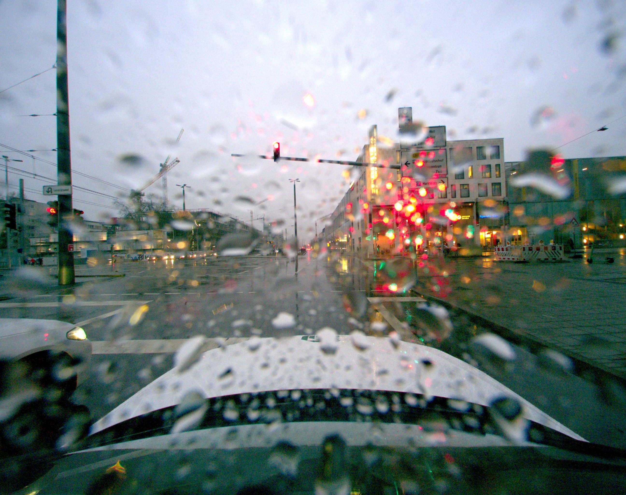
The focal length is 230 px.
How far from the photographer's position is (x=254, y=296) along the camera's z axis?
720cm

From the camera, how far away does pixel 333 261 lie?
2237 inches

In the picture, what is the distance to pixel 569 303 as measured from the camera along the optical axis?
17.0 ft

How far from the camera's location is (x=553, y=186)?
47157 millimetres

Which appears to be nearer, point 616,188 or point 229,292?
point 229,292

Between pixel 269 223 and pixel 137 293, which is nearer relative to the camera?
pixel 137 293

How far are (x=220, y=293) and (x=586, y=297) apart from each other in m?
9.90

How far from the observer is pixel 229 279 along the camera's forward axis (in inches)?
446

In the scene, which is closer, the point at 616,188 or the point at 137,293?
the point at 137,293

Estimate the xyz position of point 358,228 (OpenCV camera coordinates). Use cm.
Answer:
(947, -402, 5439)

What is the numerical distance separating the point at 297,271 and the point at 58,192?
11.5m

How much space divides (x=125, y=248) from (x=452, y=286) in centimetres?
8307

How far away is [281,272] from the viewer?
130 feet

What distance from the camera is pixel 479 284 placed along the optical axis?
8.05 metres

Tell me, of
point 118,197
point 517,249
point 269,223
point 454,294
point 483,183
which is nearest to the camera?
point 454,294

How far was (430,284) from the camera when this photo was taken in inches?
343

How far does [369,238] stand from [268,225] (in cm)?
1929

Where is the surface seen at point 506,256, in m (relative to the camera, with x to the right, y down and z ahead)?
(13.12, 0.73, 16.23)

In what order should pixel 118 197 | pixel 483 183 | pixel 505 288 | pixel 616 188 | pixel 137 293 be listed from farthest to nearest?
1. pixel 616 188
2. pixel 118 197
3. pixel 483 183
4. pixel 137 293
5. pixel 505 288

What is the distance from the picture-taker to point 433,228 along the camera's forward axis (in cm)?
4797

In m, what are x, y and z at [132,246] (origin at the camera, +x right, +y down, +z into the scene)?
(-52.37, 0.18, 66.45)

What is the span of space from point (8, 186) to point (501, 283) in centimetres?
1881

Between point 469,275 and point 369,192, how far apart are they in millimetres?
5705
